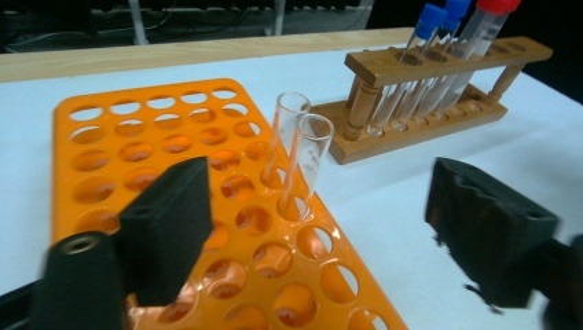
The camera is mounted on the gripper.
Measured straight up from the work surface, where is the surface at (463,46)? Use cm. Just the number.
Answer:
9.2
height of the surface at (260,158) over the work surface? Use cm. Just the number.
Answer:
4.6
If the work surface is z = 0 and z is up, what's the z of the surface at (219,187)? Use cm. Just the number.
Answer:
4.8
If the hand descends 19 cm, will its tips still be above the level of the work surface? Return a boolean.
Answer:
false
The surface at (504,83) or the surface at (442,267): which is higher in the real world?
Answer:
surface at (504,83)
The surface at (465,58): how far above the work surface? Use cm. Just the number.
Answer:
8.5
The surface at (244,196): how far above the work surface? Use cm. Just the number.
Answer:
4.6
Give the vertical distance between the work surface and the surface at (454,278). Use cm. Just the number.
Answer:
0.0
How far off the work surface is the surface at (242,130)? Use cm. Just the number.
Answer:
4.6
